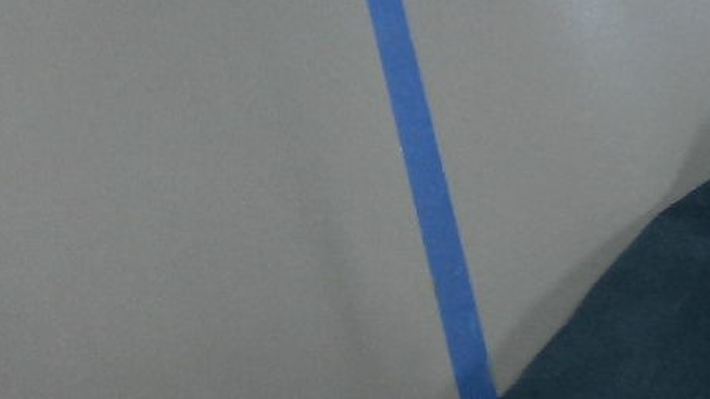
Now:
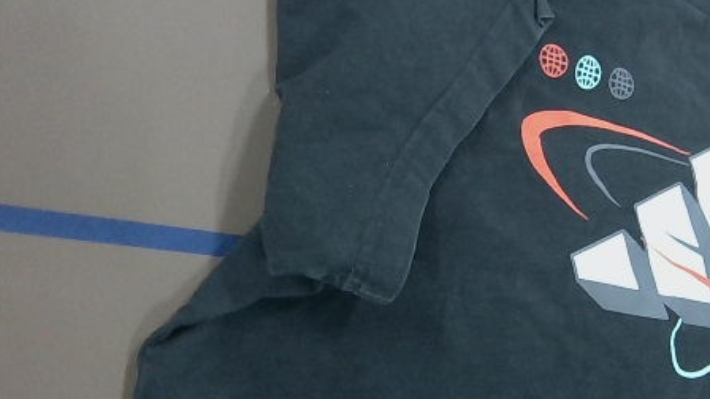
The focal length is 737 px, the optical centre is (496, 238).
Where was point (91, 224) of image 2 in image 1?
out of view
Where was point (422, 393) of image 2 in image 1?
out of view
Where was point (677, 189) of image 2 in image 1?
out of view
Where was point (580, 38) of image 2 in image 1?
out of view
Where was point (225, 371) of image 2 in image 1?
out of view
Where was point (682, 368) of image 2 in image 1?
out of view
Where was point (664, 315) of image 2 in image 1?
out of view
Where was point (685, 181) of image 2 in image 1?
out of view
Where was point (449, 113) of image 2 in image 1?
out of view
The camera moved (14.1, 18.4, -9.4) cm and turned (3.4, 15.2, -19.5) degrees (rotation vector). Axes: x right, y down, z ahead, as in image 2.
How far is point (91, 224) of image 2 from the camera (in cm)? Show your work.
Same point in image 1: out of view, so can't triangulate
Depth by eye ≈ 28.3 cm
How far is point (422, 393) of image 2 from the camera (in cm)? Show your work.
Same point in image 1: out of view, so can't triangulate
Depth by eye ≈ 33.2 cm
